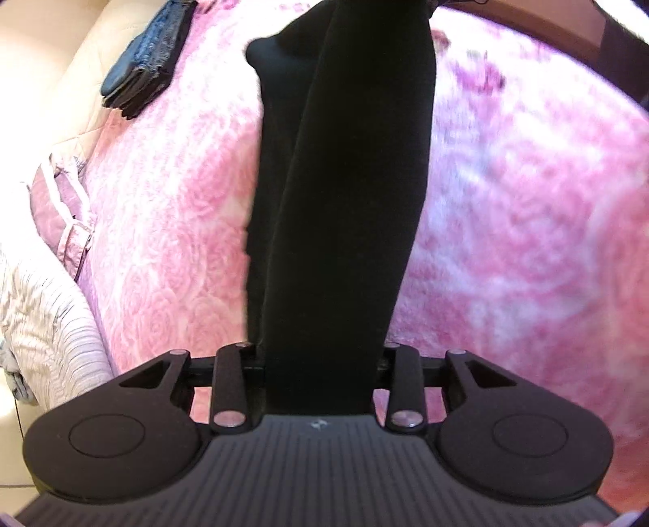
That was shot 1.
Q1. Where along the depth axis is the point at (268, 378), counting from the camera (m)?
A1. 0.097

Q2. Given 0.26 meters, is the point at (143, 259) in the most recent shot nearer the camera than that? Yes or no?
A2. no

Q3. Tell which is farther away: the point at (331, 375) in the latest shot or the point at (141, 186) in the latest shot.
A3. point at (141, 186) in the latest shot

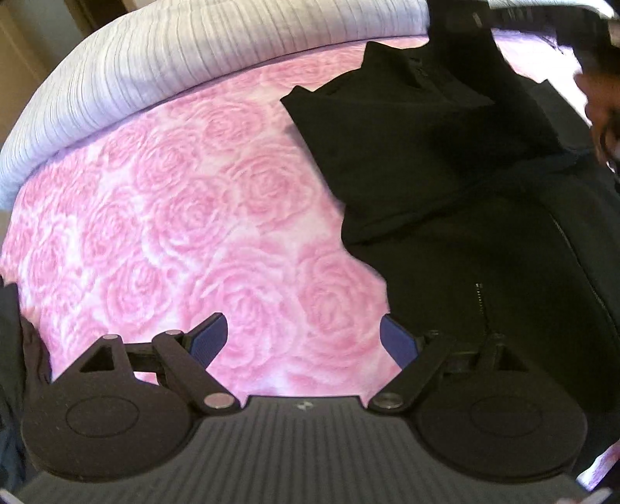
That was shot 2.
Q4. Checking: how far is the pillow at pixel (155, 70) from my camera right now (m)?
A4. 0.368

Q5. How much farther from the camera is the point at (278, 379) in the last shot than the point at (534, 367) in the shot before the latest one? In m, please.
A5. 0.054

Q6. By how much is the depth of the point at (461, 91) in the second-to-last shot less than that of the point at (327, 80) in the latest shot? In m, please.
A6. 0.168

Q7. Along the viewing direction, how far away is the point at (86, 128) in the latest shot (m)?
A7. 0.396

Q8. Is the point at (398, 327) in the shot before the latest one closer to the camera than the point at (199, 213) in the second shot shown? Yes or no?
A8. yes

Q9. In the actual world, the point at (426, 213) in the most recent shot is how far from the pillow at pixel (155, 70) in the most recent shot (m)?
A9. 0.478

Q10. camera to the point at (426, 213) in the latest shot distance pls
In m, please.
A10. 0.263

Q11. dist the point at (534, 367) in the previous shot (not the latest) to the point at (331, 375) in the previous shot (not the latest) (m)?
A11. 0.184

